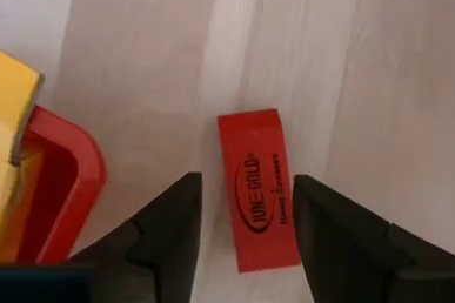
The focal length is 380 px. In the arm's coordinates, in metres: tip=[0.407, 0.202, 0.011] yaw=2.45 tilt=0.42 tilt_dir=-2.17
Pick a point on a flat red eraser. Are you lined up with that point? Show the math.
Flat red eraser: pixel (259, 188)
Spot straight below the gripper: (244, 186)
Gap right in the image ~ 0.006 m
Gap up in the image ~ -0.001 m
Image right, in the arm's axes = (cos(yaw), sin(yaw)) = (cos(2.45), sin(2.45)) = (-0.770, 0.638)
Image up, in the arm's axes = (-sin(yaw), cos(yaw)) = (-0.638, -0.770)
Move = gap right * image right + gap up * image up = 0.006 * (-0.770, 0.638) + (-0.001) * (-0.638, -0.770) = (-0.004, 0.005) m
Target = tip + move = (0.407, 0.202) + (-0.004, 0.005) = (0.403, 0.207) m
Distance to move = sqrt((-0.004)**2 + 0.005**2) = 0.006 m
Lined up (within 0.02 m)? 0.006 < 0.02, so yes
